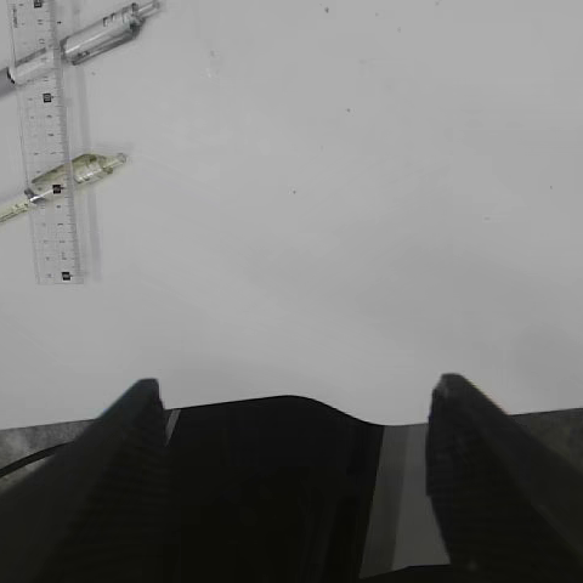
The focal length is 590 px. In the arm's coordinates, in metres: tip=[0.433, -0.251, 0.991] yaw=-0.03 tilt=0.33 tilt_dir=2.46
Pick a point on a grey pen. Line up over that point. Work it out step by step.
Grey pen: at (120, 27)
Spot straight below the gripper: (387, 230)
Offset right in the picture ~ -0.145 m
Offset up in the picture ~ 0.105 m
Picture right, in the arm's axes = (cos(yaw), sin(yaw)) = (cos(-0.03), sin(-0.03)) = (1.000, -0.030)
Picture up, in the arm's axes = (-sin(yaw), cos(yaw)) = (0.030, 1.000)
Move = offset right * picture right + offset up * picture up = -0.145 * (1.000, -0.030) + 0.105 * (0.030, 1.000) = (-0.142, 0.109) m
Target = tip + move = (0.433, -0.251) + (-0.142, 0.109) = (0.291, -0.142) m
Distance to move = sqrt((-0.142)**2 + 0.109**2) = 0.179 m
Lined up before the move (within 0.02 m)? 0.179 >= 0.02, so no
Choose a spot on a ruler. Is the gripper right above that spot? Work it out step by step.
Ruler: at (58, 219)
Spot straight below the gripper: (387, 230)
Offset right in the picture ~ -0.186 m
Offset up in the picture ~ 0.001 m
Picture right, in the arm's axes = (cos(yaw), sin(yaw)) = (cos(-0.03), sin(-0.03)) = (1.000, -0.030)
Picture up, in the arm's axes = (-sin(yaw), cos(yaw)) = (0.030, 1.000)
Move = offset right * picture right + offset up * picture up = -0.186 * (1.000, -0.030) + 0.001 * (0.030, 1.000) = (-0.186, 0.007) m
Target = tip + move = (0.433, -0.251) + (-0.186, 0.007) = (0.247, -0.244) m
Distance to move = sqrt((-0.186)**2 + 0.007**2) = 0.186 m
Lined up (within 0.02 m)? 0.186 >= 0.02, so no
